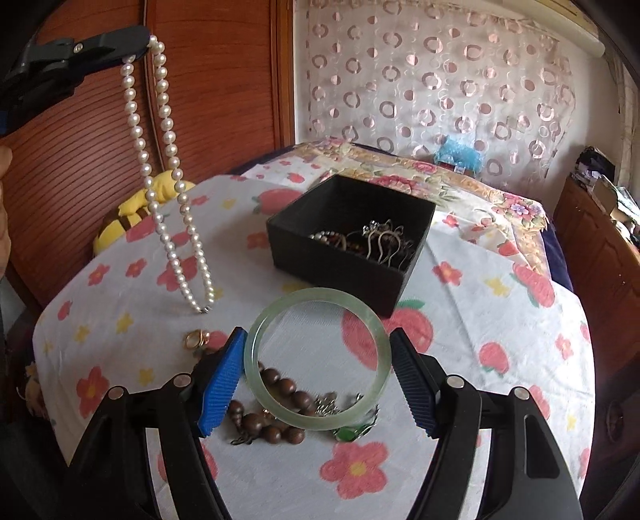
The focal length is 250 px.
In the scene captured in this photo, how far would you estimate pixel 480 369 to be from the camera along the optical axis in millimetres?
162

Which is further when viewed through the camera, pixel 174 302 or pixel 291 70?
pixel 291 70

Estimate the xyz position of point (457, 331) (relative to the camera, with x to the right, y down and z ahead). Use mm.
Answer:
(124, 55, 191)

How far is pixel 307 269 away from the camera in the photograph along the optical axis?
221mm

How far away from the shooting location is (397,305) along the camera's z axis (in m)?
0.215

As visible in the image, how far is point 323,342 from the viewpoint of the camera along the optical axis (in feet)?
0.625

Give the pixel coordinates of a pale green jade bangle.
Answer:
[316,360]

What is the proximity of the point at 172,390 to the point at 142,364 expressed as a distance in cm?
15.6

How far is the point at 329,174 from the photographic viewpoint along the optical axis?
3.419 feet

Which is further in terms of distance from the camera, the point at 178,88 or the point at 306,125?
the point at 306,125

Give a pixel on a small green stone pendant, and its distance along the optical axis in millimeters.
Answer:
[352, 432], 136 millimeters

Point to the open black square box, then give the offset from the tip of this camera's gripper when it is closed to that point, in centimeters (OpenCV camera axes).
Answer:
[348, 240], offset (3.1, -6.8, 13.8)

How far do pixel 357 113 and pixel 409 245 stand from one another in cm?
201.0

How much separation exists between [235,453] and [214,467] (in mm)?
20

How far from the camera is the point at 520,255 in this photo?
53.2 cm

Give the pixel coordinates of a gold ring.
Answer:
(196, 339)

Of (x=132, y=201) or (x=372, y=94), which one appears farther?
(x=372, y=94)

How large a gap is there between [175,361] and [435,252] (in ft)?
0.960

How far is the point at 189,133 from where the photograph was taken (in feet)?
2.511

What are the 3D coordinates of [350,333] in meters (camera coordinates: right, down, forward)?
(0.026, 0.052, 0.196)

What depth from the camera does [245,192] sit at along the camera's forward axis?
38.2 cm
